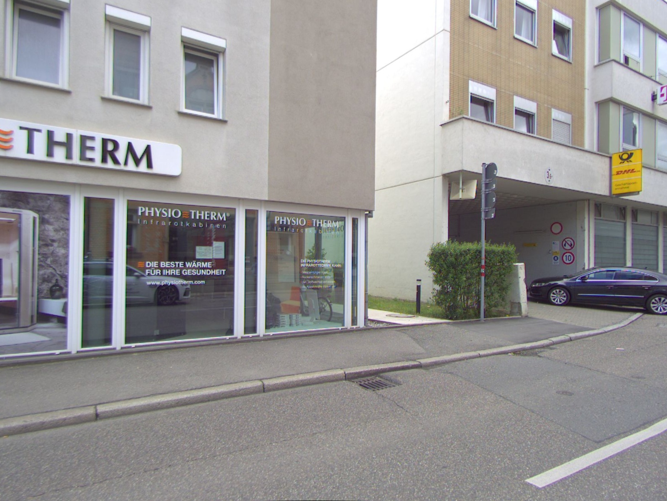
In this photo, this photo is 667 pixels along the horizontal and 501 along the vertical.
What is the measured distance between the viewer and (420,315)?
10.2 m

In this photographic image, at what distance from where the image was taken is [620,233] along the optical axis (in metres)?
20.3

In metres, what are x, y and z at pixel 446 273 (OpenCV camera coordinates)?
(2.73, 0.53, 10.10)

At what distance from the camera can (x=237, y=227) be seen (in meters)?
7.66

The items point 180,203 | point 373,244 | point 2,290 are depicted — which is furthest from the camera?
point 373,244

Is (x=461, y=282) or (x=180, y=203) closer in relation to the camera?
(x=180, y=203)

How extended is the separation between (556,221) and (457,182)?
28.6 ft

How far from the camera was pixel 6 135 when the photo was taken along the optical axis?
557 cm

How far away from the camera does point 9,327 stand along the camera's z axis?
5.78m

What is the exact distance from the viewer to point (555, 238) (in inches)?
755

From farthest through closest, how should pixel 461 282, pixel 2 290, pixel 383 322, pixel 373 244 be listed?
pixel 373 244 → pixel 461 282 → pixel 383 322 → pixel 2 290

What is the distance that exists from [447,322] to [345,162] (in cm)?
416

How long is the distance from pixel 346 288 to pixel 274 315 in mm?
1708

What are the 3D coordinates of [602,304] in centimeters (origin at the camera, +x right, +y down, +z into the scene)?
(911, 178, 1429)

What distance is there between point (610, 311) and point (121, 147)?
45.0 ft

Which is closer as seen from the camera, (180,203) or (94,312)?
(94,312)

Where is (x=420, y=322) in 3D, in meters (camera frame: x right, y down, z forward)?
(1.91, 1.52, 9.12)

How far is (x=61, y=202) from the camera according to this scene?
6162mm

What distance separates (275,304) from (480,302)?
6.28 metres

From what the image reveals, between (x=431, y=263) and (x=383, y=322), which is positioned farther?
(x=431, y=263)

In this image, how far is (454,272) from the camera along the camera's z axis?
10.0 metres

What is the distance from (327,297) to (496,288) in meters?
4.58

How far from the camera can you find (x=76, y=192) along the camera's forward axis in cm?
626
